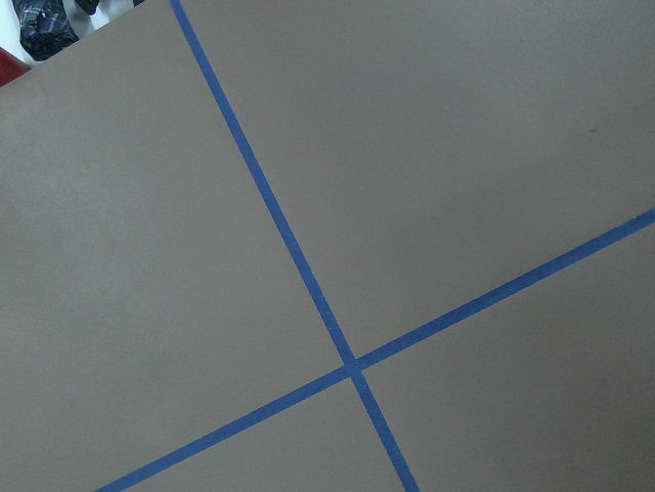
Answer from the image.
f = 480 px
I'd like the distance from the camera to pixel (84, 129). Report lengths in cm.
45.5
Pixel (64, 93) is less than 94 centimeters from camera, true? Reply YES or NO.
YES
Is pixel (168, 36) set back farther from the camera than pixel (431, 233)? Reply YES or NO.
YES
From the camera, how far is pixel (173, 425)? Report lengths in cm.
40.3
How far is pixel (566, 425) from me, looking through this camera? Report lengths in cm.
35.7
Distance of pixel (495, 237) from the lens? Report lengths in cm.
38.3
